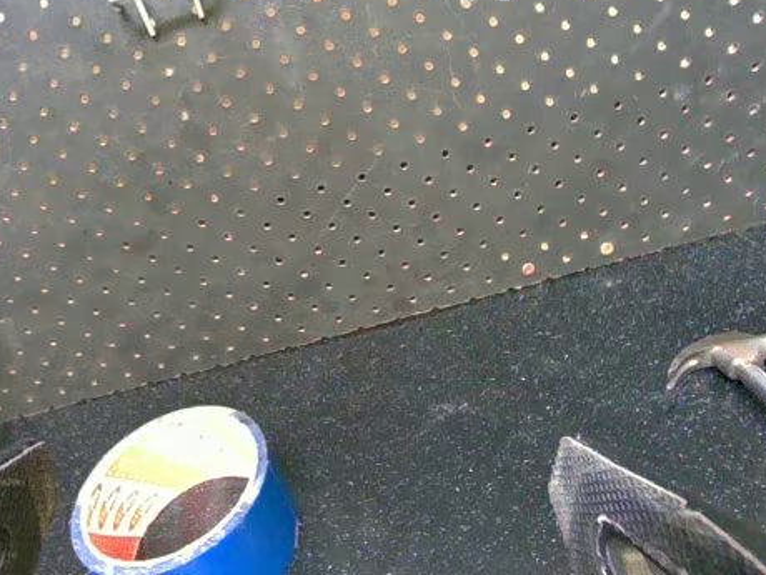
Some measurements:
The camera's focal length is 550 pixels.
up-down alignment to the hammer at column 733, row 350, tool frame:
75 millimeters down.
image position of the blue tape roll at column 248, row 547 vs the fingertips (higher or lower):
Lower.
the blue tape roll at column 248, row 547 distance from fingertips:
143 millimeters.
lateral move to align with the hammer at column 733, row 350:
199 millimeters to the right.
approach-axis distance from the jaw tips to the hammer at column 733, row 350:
138 millimeters.
